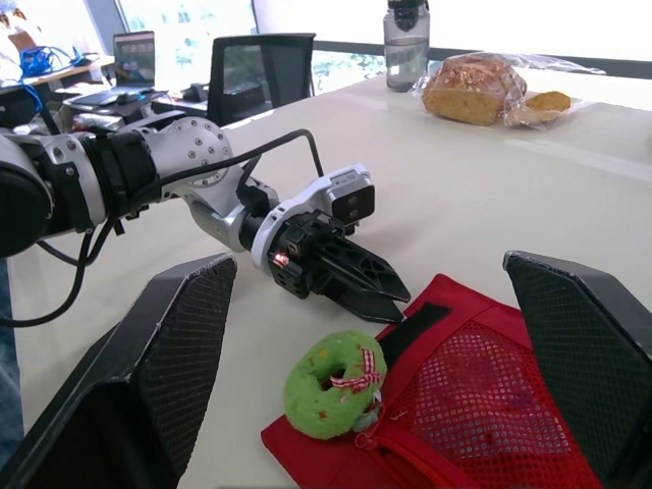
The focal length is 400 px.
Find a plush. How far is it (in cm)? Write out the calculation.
Pixel: (322, 410)
Edge pixels: (298, 429), (370, 337)
Apparent span = √((370 - 298)² + (429 - 337)²) = 117 px
Actual span ≈ 7.1 cm
Depth = focal length × actual span / apparent span = 400 × 7.1 / 117 = 24.3 cm
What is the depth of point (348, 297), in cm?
31.3
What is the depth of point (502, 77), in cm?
53.9
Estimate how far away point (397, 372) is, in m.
0.252
